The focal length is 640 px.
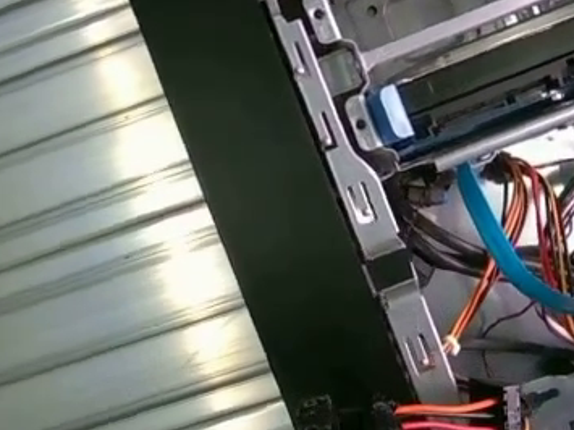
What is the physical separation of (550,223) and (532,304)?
79mm

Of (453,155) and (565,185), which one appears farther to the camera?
(565,185)

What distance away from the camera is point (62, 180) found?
368 mm

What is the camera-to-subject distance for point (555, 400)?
296 mm

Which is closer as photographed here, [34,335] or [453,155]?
[453,155]

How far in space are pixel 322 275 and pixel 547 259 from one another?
0.462 ft

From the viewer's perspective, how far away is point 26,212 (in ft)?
1.22

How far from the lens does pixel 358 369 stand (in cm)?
18.5

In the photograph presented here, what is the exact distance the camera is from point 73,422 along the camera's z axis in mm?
378

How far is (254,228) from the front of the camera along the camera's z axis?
185 mm

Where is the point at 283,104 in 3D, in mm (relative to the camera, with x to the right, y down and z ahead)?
(-1, -32, 182)

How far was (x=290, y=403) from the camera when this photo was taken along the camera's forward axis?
0.19 meters

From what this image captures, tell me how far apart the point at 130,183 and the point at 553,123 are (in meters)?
0.24

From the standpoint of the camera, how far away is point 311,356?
0.610 ft

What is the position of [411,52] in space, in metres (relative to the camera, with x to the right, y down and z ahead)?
(0.039, -0.051, 0.197)

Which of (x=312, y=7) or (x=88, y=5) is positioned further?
(x=88, y=5)

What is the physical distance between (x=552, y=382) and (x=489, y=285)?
0.189 ft
